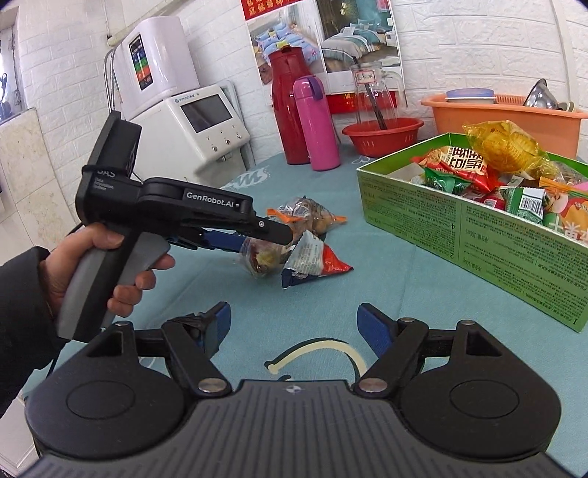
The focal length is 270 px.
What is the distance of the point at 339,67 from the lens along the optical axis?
0.571 meters

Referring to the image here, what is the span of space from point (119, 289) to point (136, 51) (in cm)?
78.9

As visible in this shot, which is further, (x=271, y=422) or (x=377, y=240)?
(x=377, y=240)

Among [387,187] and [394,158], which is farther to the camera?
[394,158]

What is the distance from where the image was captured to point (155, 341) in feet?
0.254

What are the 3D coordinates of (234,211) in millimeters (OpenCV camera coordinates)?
(-43, -19, 189)

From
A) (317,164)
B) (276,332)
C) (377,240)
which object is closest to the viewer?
(276,332)

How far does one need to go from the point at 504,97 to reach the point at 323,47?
0.451 metres

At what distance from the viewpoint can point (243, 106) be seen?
778 millimetres

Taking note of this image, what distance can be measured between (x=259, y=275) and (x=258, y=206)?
8.14 inches

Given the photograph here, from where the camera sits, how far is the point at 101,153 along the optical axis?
15.5cm

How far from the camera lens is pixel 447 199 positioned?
7.79 inches

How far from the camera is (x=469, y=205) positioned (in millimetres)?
180

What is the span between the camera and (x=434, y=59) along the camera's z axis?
18.57 inches

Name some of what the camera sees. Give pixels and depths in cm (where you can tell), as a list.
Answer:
- green box (459, 228): 19.8 cm
- clear packet (261, 263)

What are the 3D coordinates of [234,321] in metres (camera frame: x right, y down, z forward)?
(-0.055, 0.076, 0.239)

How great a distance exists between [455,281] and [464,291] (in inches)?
0.57

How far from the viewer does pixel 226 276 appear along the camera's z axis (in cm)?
30.6
